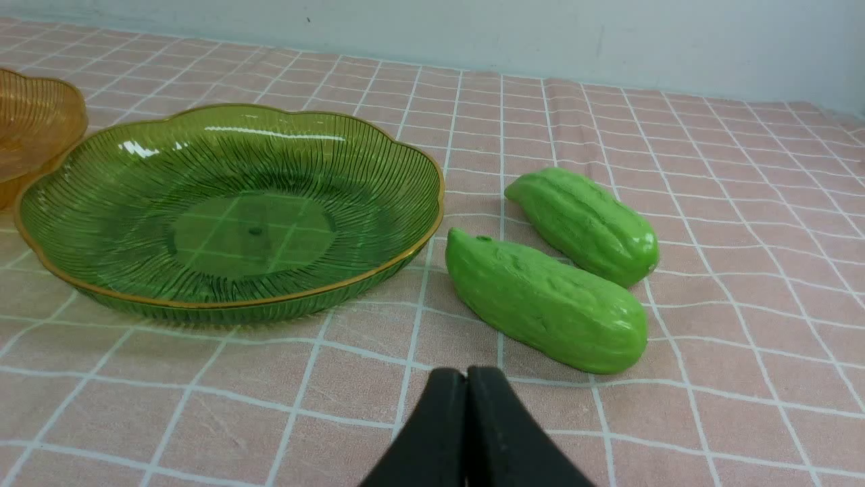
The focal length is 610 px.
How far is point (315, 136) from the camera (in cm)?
48.3
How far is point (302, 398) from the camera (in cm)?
30.6
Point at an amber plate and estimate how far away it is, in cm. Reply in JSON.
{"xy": [43, 112], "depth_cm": 47.9}
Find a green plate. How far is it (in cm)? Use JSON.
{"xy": [230, 214], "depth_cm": 43.7}
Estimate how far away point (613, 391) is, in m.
0.33
